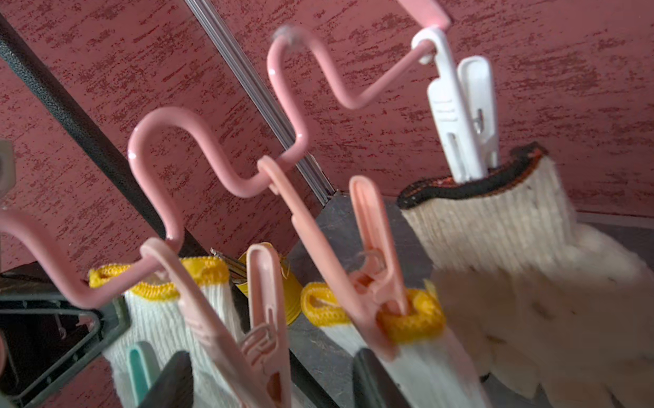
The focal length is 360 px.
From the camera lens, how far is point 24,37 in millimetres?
515

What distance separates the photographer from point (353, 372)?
0.099 m

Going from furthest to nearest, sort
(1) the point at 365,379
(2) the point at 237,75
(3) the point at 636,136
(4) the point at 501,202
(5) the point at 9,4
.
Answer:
(2) the point at 237,75, (5) the point at 9,4, (3) the point at 636,136, (4) the point at 501,202, (1) the point at 365,379

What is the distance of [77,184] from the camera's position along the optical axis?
591 millimetres

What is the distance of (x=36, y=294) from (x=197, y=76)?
0.653m

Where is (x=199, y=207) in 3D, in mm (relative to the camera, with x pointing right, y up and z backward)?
(-280, -7, -743)

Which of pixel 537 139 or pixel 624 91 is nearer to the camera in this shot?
pixel 624 91

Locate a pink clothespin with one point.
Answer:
(258,297)

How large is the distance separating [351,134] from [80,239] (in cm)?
55.7

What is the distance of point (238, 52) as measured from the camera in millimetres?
742

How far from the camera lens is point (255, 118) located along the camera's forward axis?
2.676 ft

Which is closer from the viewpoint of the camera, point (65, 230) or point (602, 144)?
point (602, 144)

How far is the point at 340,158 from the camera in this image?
0.823 metres

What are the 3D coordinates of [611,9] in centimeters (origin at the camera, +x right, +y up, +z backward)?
(25.9, 17.0, -35.9)

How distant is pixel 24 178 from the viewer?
53.8 centimetres

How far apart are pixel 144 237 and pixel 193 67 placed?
349mm

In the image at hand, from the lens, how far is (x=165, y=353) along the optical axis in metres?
0.163

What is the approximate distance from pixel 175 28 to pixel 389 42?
1.481 feet
